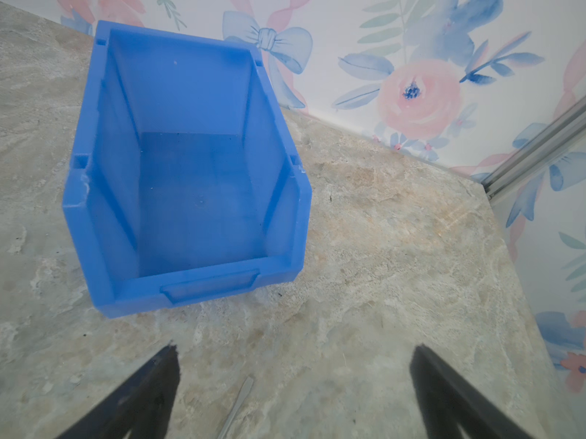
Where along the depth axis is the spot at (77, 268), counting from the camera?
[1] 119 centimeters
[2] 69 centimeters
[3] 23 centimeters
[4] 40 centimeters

[3] 23 centimeters

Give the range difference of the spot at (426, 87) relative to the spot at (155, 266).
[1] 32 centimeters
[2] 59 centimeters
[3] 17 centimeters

[3] 17 centimeters

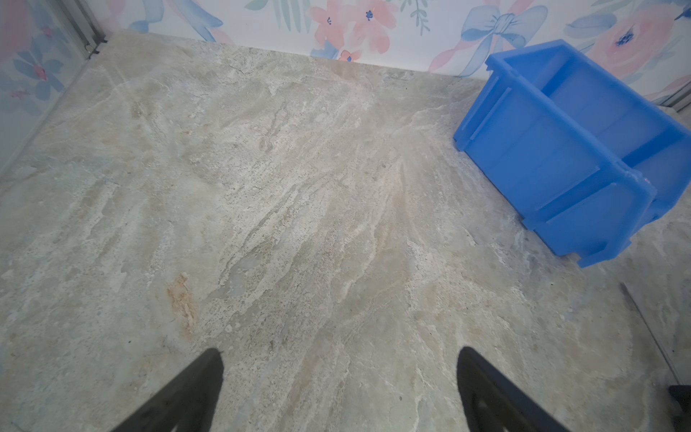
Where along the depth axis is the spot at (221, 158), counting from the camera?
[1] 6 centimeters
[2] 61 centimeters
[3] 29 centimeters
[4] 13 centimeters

[3] 29 centimeters

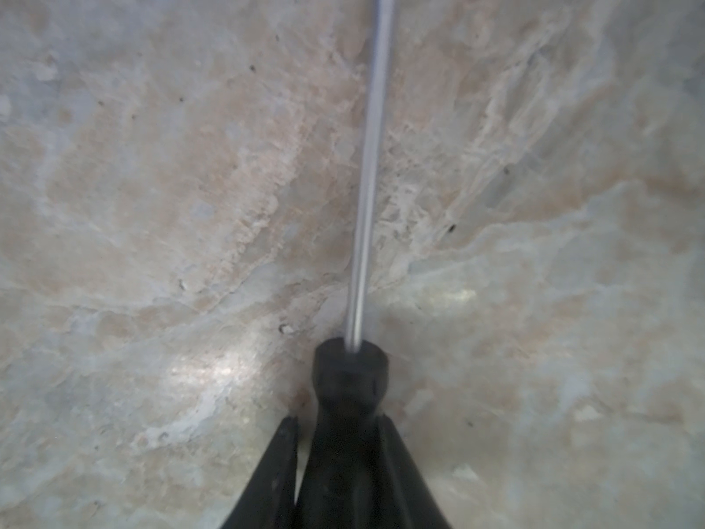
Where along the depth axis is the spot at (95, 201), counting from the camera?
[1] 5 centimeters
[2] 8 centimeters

[2] 8 centimeters

